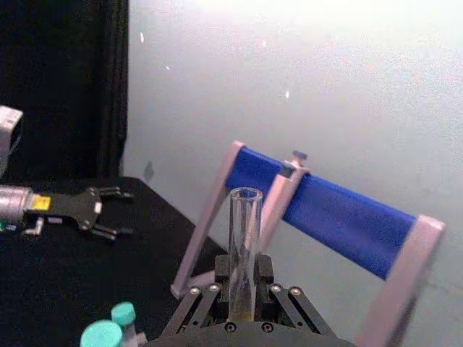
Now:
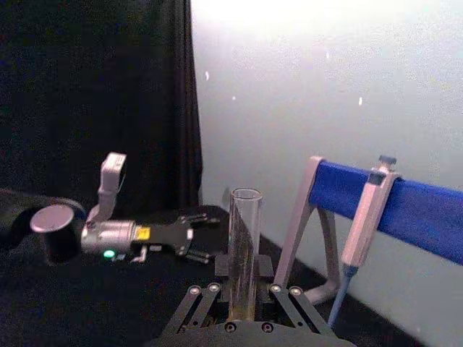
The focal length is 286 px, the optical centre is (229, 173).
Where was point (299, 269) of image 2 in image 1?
[210, 247]
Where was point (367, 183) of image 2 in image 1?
[278, 175]
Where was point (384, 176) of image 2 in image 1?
[294, 169]
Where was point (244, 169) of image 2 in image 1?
[169, 145]
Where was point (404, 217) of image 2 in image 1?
[306, 209]
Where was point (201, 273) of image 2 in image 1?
[107, 251]
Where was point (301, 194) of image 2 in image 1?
[219, 177]
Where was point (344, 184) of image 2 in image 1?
[260, 173]
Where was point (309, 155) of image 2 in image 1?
[233, 140]
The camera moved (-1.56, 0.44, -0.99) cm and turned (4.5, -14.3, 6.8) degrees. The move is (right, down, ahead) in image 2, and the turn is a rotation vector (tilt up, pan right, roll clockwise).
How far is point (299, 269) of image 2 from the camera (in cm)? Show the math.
In image 1: (210, 247)
Lens distortion: small
Without the rotation = (210, 247) rotated by (-4.5, 14.3, -6.8) degrees = (293, 271)
Parallax in x = 293 - 299 = -6 px, too small to triangulate
Estimated depth ≈ 63.1 cm
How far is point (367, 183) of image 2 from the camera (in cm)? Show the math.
In image 1: (278, 175)
Lens distortion: small
Without the rotation = (278, 175) rotated by (-4.5, 14.3, -6.8) degrees = (358, 188)
Parallax in x = 358 - 367 = -9 px, too small to triangulate
Estimated depth ≈ 33.3 cm
